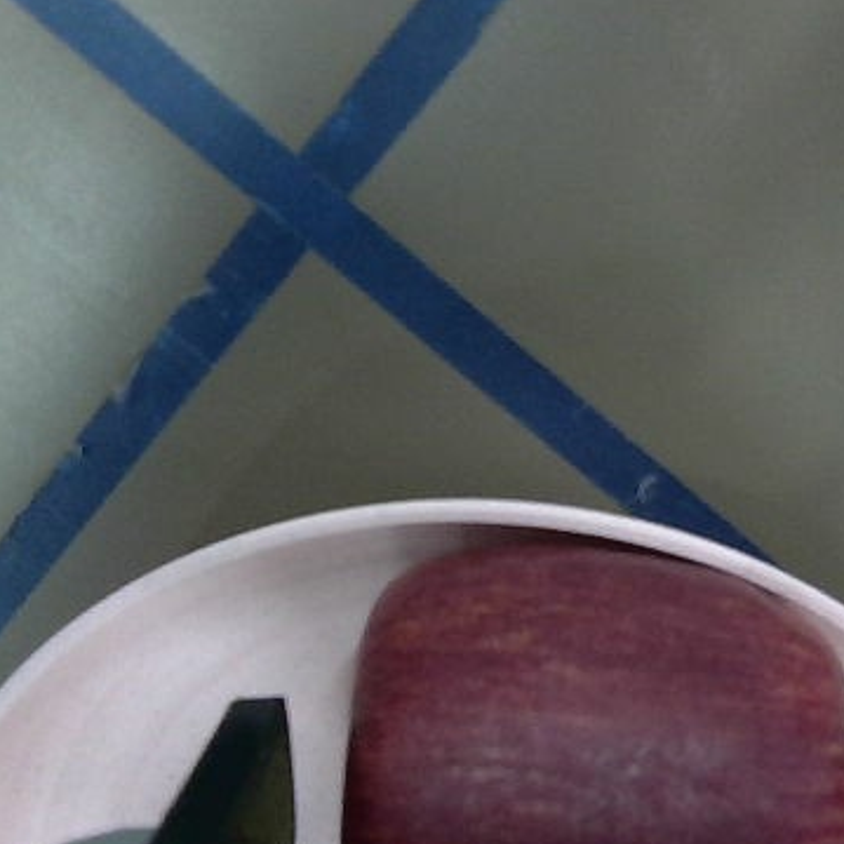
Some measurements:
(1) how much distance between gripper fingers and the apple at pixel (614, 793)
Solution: Approx. 0.038 meters.
